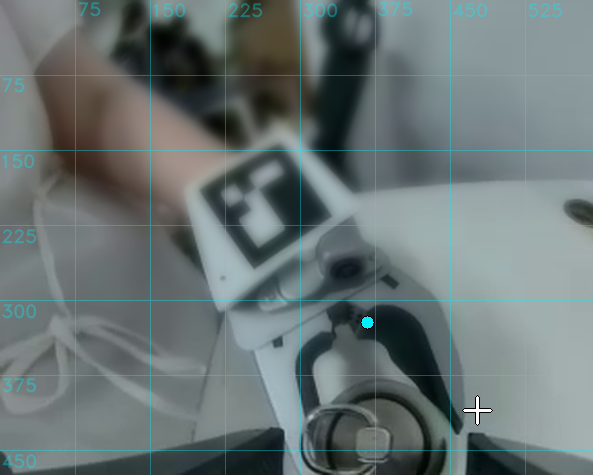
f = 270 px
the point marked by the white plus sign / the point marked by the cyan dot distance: 0.132 metres
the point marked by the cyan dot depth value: 0.170 metres
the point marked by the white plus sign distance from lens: 0.164 metres
